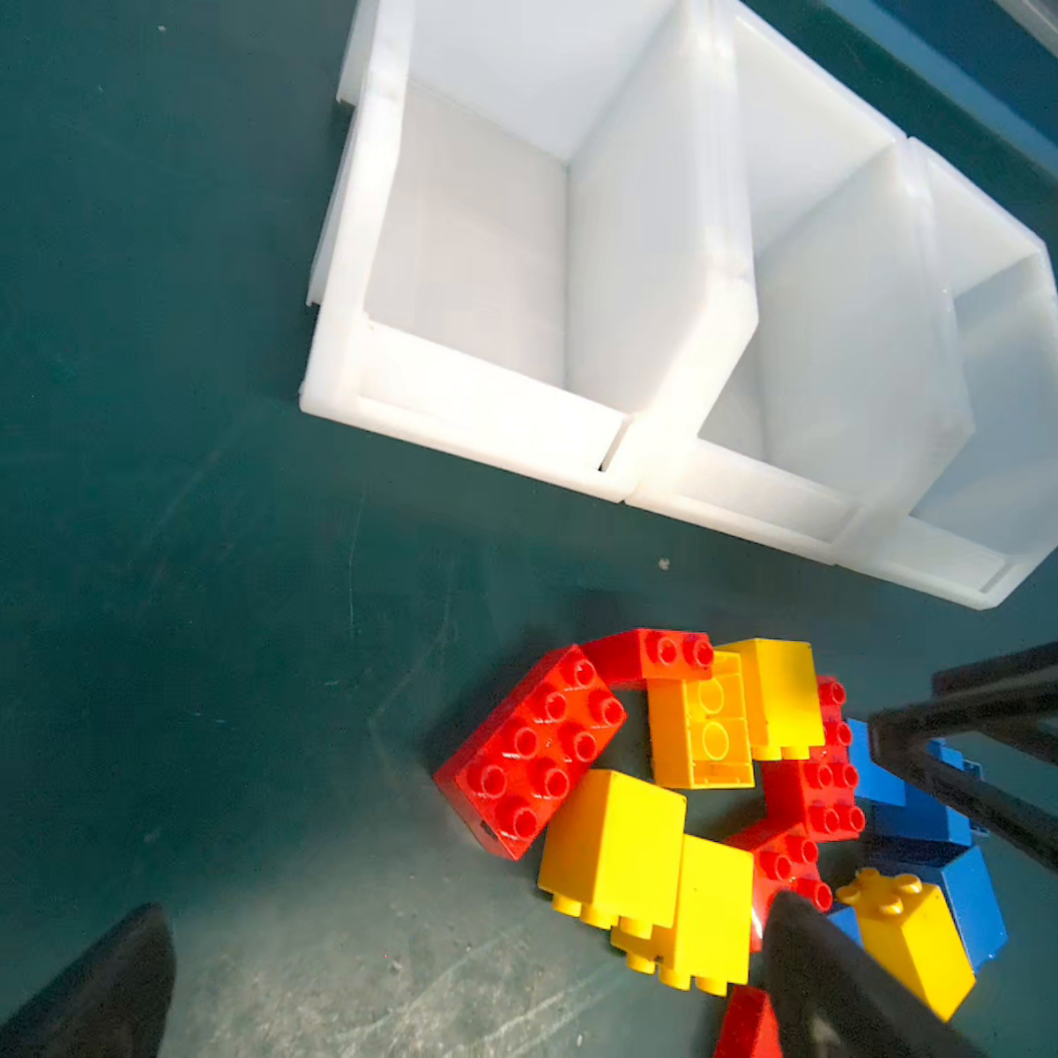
**Question:** Determine the length of the red lego at (517, 765). I need it in cm.
**Answer:** 6.4 cm

**Question:** How far away does the red lego at (517, 765) sit from the point where this was shot? I need it in cm.
**Answer:** 18.8 cm

**Question:** what depth is the square yellow brick at (617, 828) at
I need it in cm.
**Answer:** 18.4 cm

